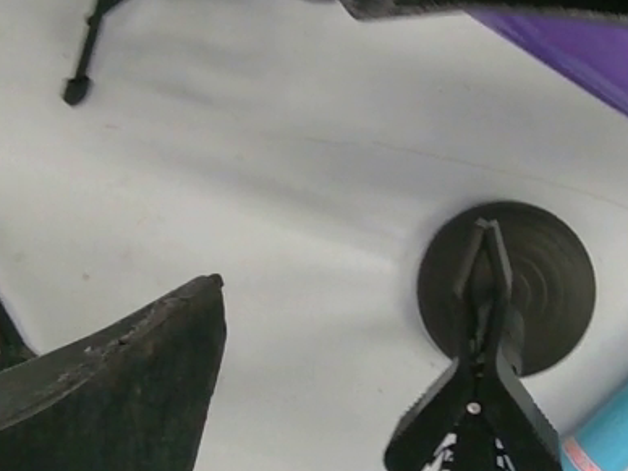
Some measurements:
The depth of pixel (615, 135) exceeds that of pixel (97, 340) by 29 cm.
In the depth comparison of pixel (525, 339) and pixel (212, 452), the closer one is pixel (525, 339).
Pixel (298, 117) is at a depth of 46 cm.
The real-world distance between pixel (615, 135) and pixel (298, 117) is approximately 20 cm.
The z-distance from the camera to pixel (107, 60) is 50 cm.
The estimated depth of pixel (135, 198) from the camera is 50 cm.
